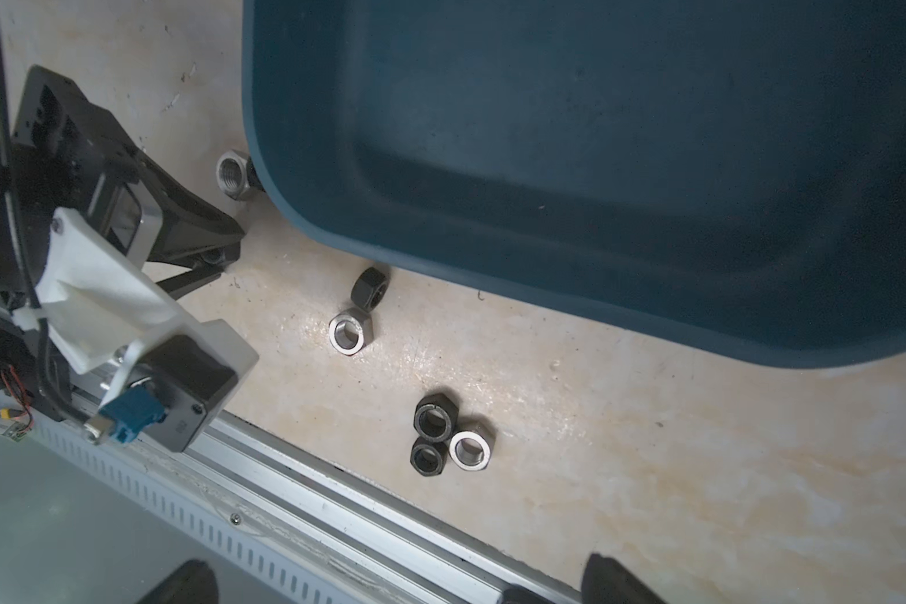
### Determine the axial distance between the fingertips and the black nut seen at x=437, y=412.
13.1 cm.

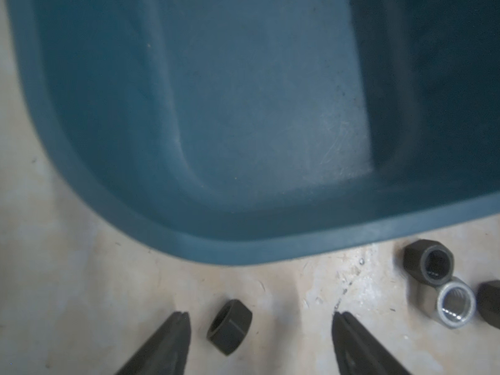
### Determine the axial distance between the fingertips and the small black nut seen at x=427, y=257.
2.8 cm.

